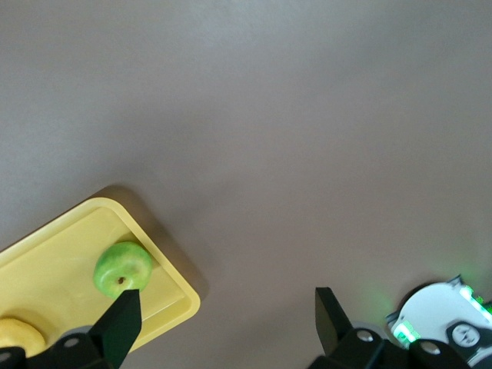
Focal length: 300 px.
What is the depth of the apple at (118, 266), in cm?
43.1
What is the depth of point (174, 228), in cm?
47.8
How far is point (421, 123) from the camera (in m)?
0.489
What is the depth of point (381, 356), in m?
0.096
